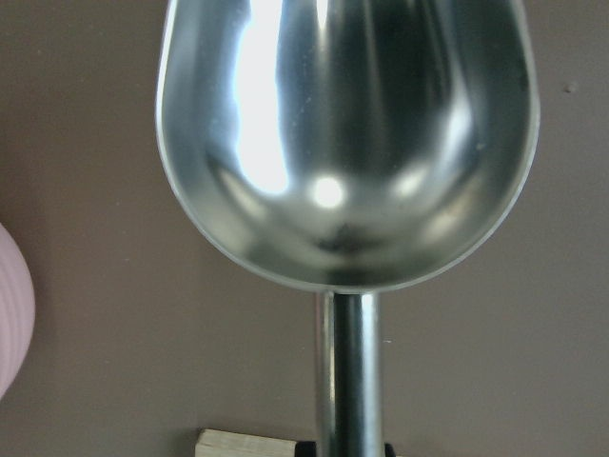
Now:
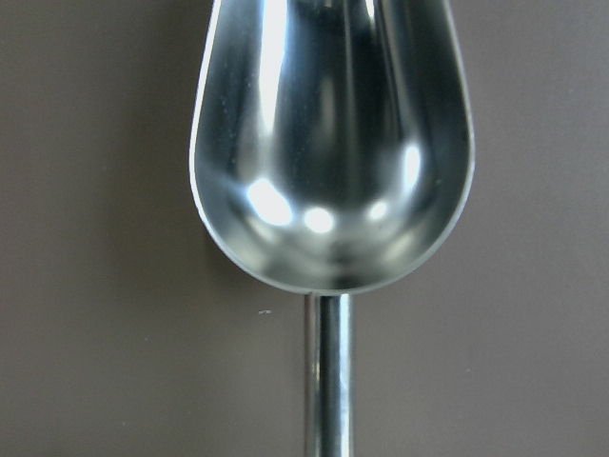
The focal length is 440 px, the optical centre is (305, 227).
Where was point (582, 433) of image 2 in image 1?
[594, 443]
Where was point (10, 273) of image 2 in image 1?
[231, 296]
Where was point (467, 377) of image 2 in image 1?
[525, 400]
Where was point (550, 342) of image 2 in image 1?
[584, 386]
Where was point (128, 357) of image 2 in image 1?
[302, 358]
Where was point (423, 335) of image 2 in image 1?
[501, 371]
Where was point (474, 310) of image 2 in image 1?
[538, 360]
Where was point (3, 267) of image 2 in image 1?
[227, 291]
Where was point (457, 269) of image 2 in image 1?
[532, 333]
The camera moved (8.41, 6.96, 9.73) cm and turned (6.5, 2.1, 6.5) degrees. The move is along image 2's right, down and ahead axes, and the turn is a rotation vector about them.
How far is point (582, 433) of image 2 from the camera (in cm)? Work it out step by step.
Match in image 1: (594, 443)
Lens distortion: small
With the camera's turn undone = (594, 443) rotated by (-6.5, -2.1, -6.5) degrees = (614, 467)
Disparity in y = 467 - 433 = 34 px
Pixels from centre = 467 - 227 = 240 px
Depth = (focal length · move down - pixels from centre · move ahead) / disparity = (440 · 6.96 - 240 · 9.73) / 34 = (3062.4 - 2335.2) / 34 = 727.2 / 34 = 21.4 cm
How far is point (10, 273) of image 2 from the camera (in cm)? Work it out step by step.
Match in image 1: (231, 296)
Lens distortion: small
With the camera's turn undone = (231, 296) rotated by (-6.5, -2.1, -6.5) degrees = (224, 358)
Disparity in x = 224 - 10 = 214 px
Pixels from centre = 224 - 305 = -81 px
Depth = (focal length · move right - pixels from centre · move ahead) / disparity = (440 · 8.41 - (-81) · 9.73) / 214 = (3700.4 - (-788.13)) / 214 = 4488.53 / 214 = 21.0 cm
